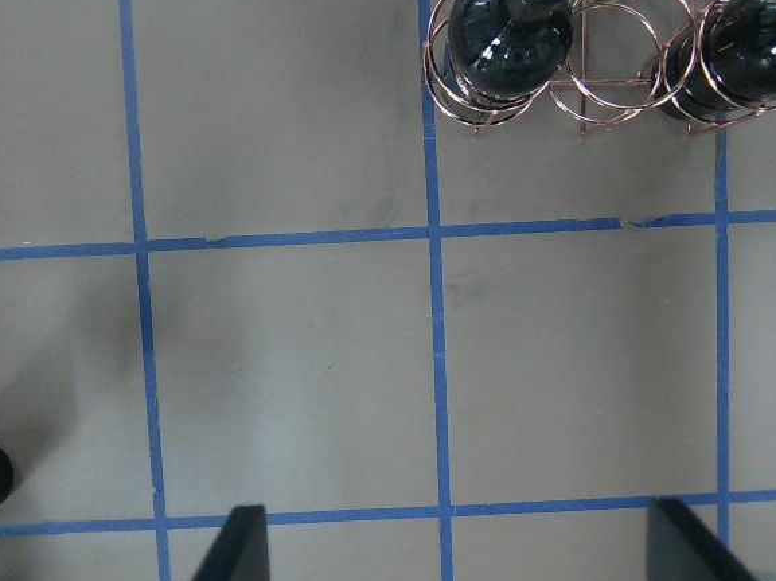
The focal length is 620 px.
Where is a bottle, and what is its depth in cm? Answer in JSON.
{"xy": [509, 19], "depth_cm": 31.0}
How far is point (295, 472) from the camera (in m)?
0.53
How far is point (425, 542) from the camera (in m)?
0.53
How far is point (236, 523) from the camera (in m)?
0.13
